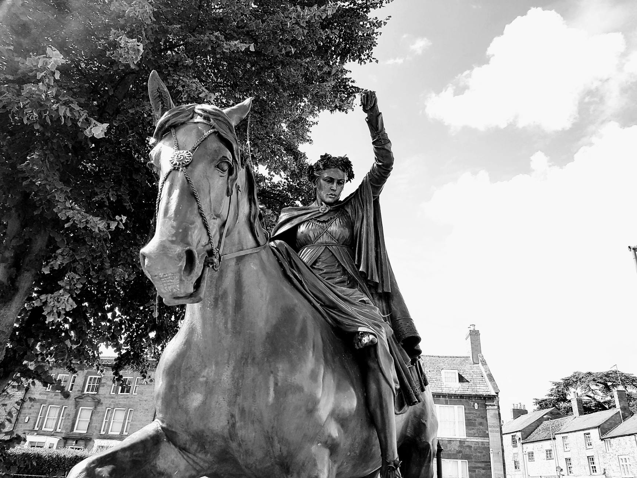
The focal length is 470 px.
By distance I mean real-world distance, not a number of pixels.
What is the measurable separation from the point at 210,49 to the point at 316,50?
3.23 m

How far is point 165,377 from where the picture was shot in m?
2.83

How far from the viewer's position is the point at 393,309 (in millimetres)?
4438

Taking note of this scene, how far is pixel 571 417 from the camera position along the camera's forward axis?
2414 inches

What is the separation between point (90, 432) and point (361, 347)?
48.5 metres

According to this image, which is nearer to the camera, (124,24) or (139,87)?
(124,24)

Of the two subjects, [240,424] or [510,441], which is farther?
[510,441]

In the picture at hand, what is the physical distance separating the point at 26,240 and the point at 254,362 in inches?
333

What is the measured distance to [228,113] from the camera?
2889mm

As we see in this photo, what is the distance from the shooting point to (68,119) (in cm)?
793

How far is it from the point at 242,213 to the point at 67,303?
719 cm

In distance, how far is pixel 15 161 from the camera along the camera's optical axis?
852 cm

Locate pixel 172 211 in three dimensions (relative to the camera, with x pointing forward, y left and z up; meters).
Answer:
(2.27, 0.70, 0.13)

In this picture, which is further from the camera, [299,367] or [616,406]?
[616,406]

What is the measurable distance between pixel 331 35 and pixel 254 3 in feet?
6.41

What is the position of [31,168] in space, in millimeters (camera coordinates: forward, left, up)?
(7969, 4825, 1175)

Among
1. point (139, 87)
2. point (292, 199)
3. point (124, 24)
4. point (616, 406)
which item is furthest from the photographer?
point (616, 406)

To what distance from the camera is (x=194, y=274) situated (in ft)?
7.21

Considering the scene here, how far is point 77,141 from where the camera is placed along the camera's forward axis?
364 inches

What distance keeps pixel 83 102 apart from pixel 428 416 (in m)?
7.88

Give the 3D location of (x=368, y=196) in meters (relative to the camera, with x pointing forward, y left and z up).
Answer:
(4.58, -0.48, 0.41)

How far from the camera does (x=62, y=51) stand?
9078mm

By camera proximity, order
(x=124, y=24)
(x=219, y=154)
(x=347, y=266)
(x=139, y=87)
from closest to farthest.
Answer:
1. (x=219, y=154)
2. (x=347, y=266)
3. (x=124, y=24)
4. (x=139, y=87)
